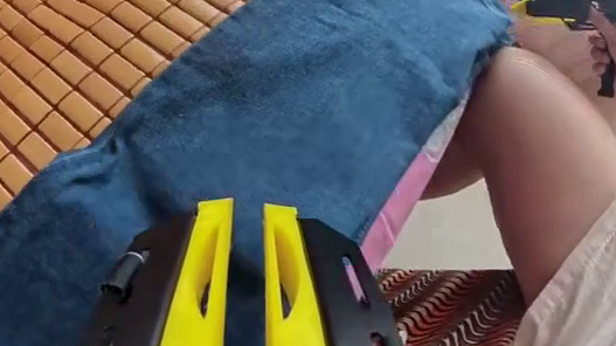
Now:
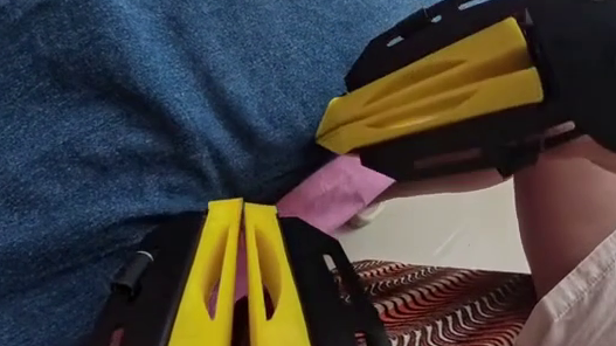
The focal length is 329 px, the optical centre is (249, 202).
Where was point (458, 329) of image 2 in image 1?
[463, 344]
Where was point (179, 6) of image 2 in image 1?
[148, 183]
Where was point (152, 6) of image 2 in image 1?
[128, 192]
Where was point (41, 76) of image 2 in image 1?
[64, 298]
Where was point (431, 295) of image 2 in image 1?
[433, 308]
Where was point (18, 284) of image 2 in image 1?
out of view
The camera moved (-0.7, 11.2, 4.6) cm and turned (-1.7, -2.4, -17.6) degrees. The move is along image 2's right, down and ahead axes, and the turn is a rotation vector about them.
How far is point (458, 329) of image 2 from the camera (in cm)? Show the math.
Same point in image 1: (463, 344)
Lens distortion: too large to triangulate
Depth by eye ≈ 30.9 cm
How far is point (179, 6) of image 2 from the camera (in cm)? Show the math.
Same point in image 1: (148, 183)
Lens distortion: too large to triangulate
Depth by eye ≈ 22.8 cm
